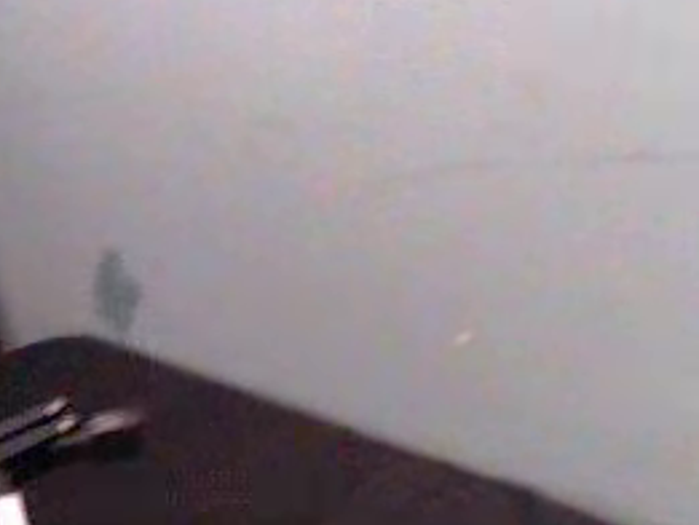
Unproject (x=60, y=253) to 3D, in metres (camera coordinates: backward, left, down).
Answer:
(-0.837, 0.233, -0.009)

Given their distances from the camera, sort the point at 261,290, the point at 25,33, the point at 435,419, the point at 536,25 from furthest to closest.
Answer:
the point at 25,33 → the point at 261,290 → the point at 435,419 → the point at 536,25

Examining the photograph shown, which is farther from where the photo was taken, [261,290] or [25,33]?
[25,33]

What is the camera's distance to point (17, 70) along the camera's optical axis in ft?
2.58

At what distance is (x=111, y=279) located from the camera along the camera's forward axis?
0.79 metres

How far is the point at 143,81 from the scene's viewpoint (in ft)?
2.23

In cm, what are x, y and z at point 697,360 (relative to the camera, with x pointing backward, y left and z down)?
(-47.0, -14.3, 4.2)

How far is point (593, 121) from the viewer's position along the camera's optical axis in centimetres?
46.9

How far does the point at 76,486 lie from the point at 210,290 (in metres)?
0.17

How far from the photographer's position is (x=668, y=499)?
1.645ft

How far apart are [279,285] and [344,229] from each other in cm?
7.6

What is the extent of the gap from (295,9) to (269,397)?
0.823 feet

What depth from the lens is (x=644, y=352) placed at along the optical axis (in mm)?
486

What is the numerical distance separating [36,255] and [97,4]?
260mm

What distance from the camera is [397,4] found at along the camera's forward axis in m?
0.52

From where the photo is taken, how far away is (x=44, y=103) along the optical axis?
2.540 ft

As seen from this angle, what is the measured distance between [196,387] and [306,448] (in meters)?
0.13

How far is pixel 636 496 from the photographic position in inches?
20.23

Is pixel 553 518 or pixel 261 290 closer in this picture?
pixel 553 518

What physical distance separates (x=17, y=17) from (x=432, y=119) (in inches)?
14.94

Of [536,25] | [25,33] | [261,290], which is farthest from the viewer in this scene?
[25,33]

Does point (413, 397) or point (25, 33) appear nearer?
point (413, 397)

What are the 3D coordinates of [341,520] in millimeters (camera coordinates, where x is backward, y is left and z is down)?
(-541, 4, 133)
